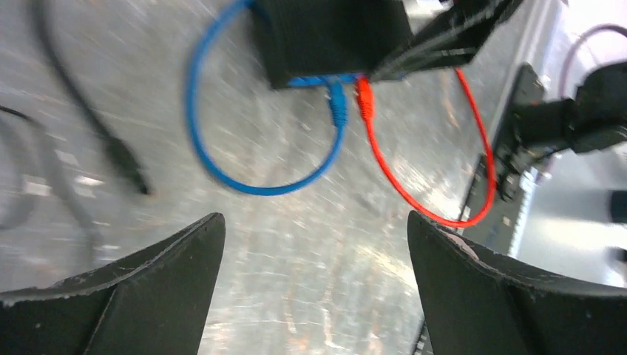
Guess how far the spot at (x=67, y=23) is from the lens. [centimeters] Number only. 18.6
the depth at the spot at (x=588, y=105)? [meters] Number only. 0.349
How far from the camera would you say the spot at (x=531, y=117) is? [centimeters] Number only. 41.3
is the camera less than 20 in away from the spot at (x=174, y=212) Yes.
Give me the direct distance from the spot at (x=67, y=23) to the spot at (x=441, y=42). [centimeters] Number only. 23.7
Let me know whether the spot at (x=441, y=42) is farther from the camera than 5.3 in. Yes.
